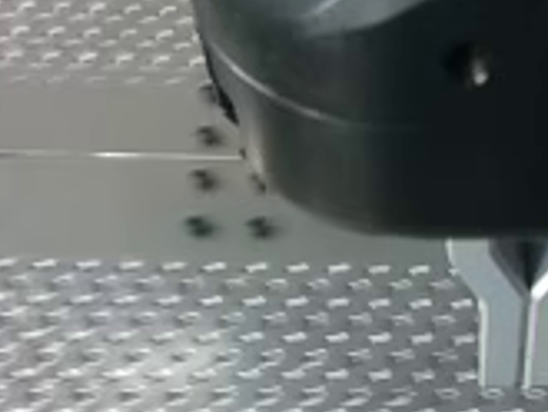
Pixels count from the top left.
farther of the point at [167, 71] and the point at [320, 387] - The point at [167, 71]
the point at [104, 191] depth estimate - 540 millimetres
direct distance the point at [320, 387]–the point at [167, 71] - 218 millimetres
